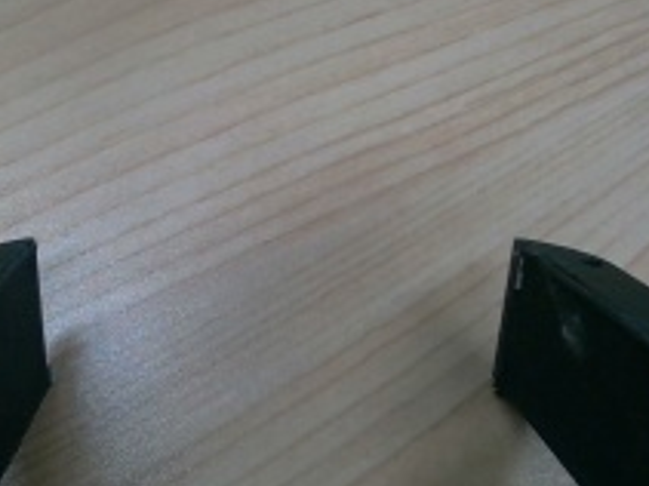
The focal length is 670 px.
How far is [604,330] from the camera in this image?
0.080 m

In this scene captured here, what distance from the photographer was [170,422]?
100 millimetres

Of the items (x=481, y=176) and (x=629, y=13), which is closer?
(x=481, y=176)

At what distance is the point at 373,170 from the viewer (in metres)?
0.129

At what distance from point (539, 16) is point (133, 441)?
0.403 feet

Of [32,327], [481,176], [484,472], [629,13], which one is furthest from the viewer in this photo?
[629,13]

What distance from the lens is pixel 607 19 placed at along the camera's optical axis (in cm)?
15.7

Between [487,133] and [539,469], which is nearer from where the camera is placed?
[539,469]

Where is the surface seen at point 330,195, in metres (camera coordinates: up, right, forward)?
(0.009, 0.000, 0.125)

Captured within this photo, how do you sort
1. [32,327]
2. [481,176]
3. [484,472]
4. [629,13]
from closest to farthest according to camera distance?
[32,327], [484,472], [481,176], [629,13]

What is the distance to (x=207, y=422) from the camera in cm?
10.1

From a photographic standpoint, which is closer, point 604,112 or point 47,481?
point 47,481

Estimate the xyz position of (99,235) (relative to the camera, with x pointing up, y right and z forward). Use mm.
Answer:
(1, -40, 114)

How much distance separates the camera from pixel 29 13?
0.137 m

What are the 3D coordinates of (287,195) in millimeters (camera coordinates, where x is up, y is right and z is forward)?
(9, -7, 123)

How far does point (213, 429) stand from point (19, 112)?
0.073 metres

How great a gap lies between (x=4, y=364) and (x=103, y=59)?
0.081 meters

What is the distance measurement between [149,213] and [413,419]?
5.7 centimetres

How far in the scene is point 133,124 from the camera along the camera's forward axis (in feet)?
0.415

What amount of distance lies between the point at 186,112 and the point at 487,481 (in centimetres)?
8.4

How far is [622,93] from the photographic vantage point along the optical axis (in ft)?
0.480

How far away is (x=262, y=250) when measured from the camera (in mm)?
117
